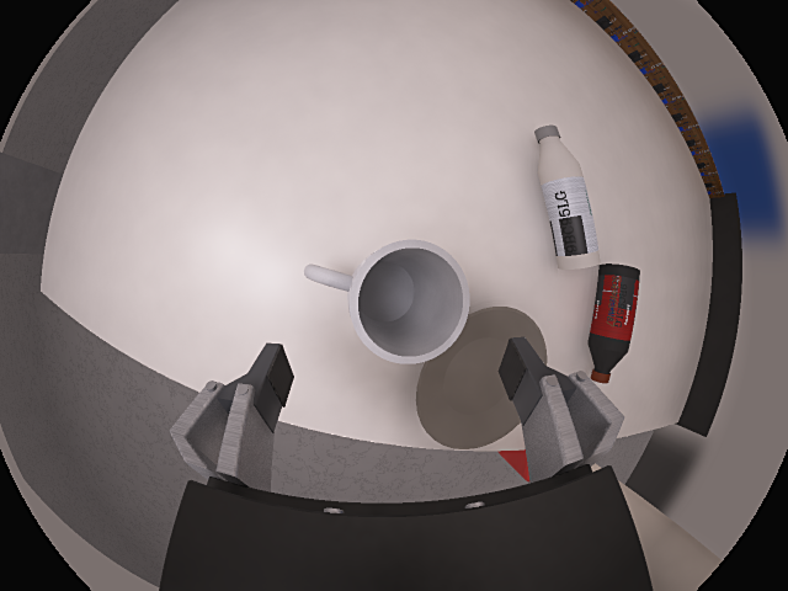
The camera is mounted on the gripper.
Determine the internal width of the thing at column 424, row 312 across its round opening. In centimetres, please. 6.2
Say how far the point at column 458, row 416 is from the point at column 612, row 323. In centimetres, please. 22.8
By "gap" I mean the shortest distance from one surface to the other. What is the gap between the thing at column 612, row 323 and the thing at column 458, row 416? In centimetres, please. 9.2
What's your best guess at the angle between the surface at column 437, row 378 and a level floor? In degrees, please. 29
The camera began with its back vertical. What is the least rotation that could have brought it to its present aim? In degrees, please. 76
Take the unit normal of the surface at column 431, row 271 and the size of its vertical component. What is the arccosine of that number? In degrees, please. 88
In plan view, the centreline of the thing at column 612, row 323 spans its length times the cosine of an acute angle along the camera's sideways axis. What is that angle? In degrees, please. 81
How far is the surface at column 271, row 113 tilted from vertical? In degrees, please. 90
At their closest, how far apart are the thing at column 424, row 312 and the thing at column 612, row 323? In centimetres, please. 24.6
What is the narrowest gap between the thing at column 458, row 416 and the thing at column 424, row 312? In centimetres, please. 2.6
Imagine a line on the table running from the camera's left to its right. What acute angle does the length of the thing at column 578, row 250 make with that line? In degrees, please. 76
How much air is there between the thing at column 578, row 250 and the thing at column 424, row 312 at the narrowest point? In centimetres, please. 16.3
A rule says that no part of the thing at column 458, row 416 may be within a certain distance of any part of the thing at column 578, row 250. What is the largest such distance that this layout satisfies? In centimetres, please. 7.1
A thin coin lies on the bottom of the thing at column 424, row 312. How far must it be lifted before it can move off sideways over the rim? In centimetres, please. 8.5
